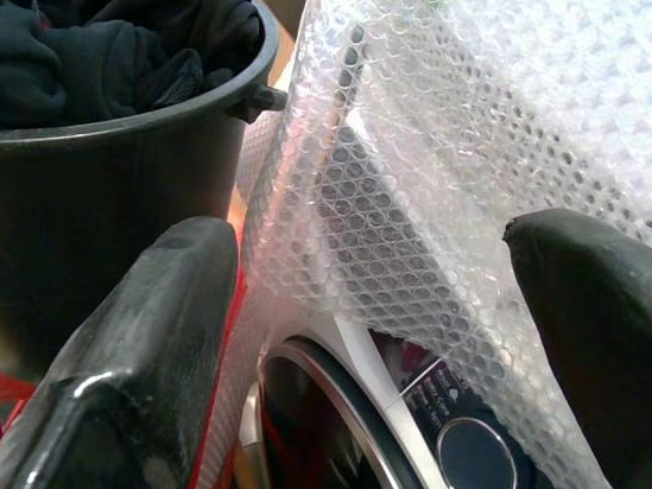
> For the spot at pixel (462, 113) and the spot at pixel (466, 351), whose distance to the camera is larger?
My answer is the spot at pixel (466, 351).
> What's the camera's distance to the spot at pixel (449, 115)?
The camera is 19.3 cm from the spot at pixel (449, 115).
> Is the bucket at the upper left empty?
No, there is dark fabric in it.
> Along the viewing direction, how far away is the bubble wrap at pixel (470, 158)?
Looks like 19.2 cm.
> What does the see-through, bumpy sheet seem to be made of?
It seems to be made of clear plastic.
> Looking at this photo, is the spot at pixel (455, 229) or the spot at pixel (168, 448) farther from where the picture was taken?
The spot at pixel (455, 229) is farther.
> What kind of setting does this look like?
A laundry area
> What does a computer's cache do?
It keeps recently or often used data close at hand so that it can be fetched faster.
